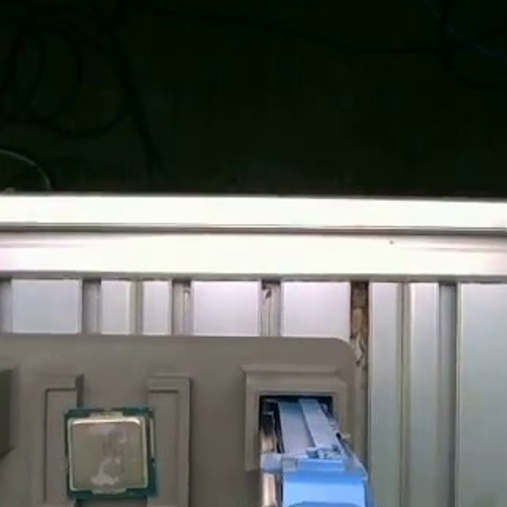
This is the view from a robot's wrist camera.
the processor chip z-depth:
25.7 cm
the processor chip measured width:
3.6 cm
